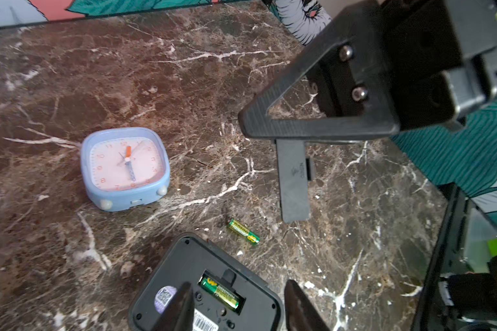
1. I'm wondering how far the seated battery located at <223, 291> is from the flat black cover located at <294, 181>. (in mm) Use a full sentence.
The distance of the flat black cover located at <294, 181> from the seated battery located at <223, 291> is about 173mm.
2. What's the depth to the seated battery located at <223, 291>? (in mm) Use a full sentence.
From the lens, the seated battery located at <223, 291> is about 241mm away.
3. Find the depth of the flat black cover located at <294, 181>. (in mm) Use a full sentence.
The z-distance from the camera to the flat black cover located at <294, 181> is 127mm.
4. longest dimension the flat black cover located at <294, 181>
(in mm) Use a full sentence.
The true length of the flat black cover located at <294, 181>, not its pixel size, is 44mm.
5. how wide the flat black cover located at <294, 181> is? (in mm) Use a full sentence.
The flat black cover located at <294, 181> has a width of 17mm.
